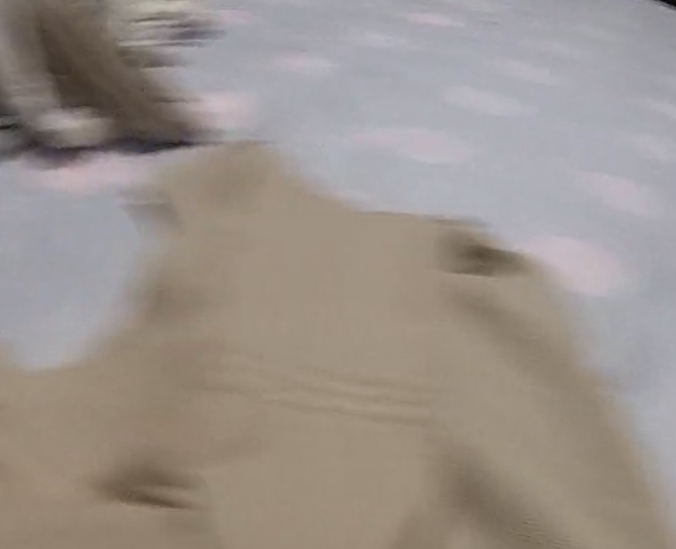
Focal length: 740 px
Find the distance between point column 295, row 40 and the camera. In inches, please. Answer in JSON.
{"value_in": 30.6}
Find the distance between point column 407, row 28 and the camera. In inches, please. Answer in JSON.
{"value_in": 34.1}
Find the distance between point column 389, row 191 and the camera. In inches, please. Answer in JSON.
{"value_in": 20.5}
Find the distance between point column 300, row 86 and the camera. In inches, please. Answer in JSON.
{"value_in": 26.3}
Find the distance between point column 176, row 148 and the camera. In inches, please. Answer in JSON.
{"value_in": 21.0}
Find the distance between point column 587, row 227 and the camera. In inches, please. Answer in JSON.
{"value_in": 20.6}
